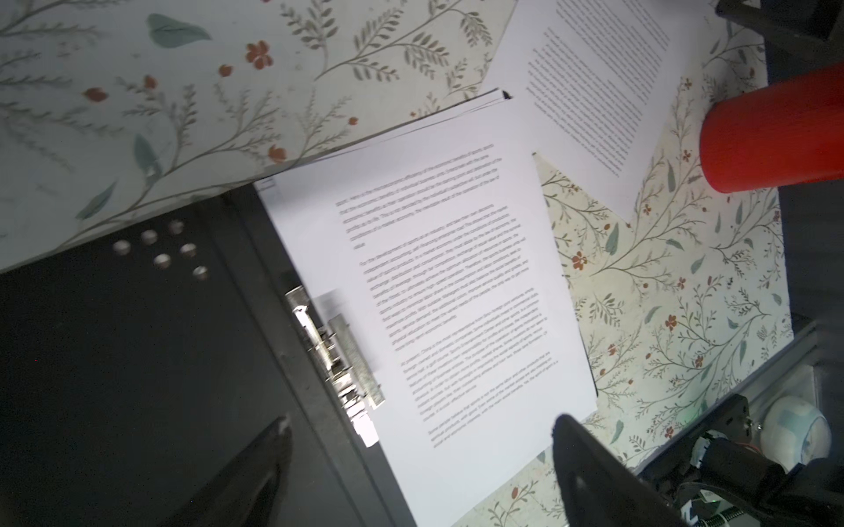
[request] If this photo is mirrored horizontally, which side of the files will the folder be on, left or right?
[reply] Right
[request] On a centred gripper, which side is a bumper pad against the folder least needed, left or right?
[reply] Right
